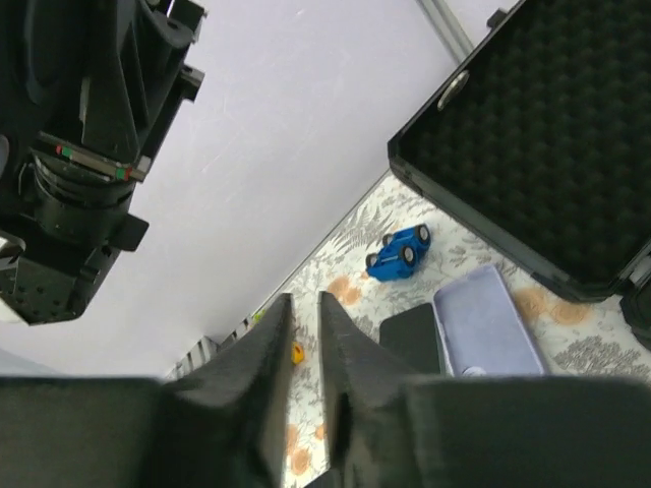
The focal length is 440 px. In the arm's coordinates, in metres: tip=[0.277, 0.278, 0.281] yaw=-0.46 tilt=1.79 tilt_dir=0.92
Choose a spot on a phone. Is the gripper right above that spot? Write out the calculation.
Phone: at (490, 346)
Spot straight below the gripper: (304, 303)
Gap right in the picture ≈ -0.005 m (as if seen from straight overhead; perspective puts the point's pixel right of the landing spot)
Gap up in the picture ≈ 0.172 m (as if seen from straight overhead; perspective puts the point's pixel below the landing spot)
Picture right, in the arm's axes = (cos(yaw), sin(yaw)) = (cos(-0.46), sin(-0.46)) = (0.896, -0.444)
Picture up, in the arm's axes = (-sin(yaw), cos(yaw)) = (0.444, 0.896)
Move = gap right * picture right + gap up * picture up = -0.005 * (0.896, -0.444) + 0.172 * (0.444, 0.896) = (0.072, 0.156) m
New position = tip + move = (0.277, 0.278) + (0.072, 0.156) = (0.349, 0.434) m
Length of the move = sqrt(0.072^2 + 0.156^2) = 0.172 m
Lined up (within 0.02 m)? 0.172 >= 0.02, so no
